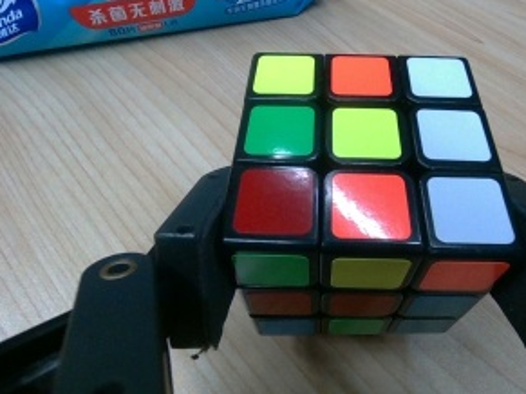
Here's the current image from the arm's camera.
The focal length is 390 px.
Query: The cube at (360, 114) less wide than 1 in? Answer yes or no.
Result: no
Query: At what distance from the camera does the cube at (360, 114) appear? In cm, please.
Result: approximately 7.8 cm
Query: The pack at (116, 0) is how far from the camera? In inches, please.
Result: approximately 7.6 in
